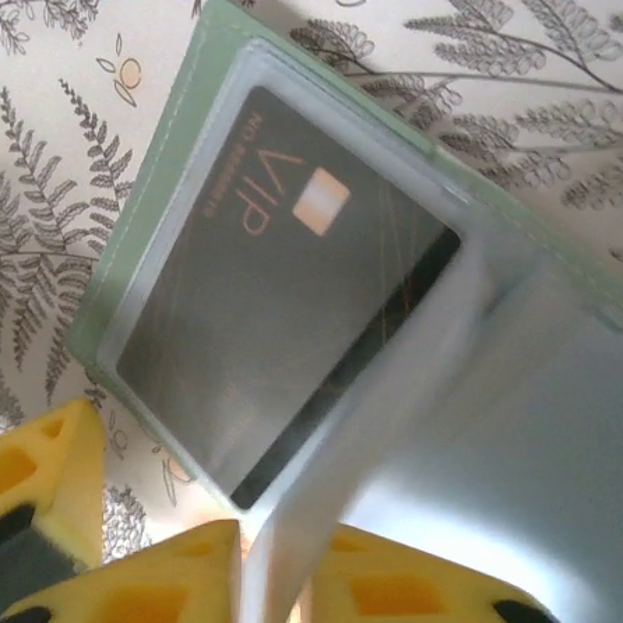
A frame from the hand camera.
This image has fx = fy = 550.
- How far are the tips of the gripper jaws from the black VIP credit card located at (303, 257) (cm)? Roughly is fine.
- 6cm
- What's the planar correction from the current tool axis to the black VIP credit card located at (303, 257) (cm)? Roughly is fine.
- 1cm right; 4cm up
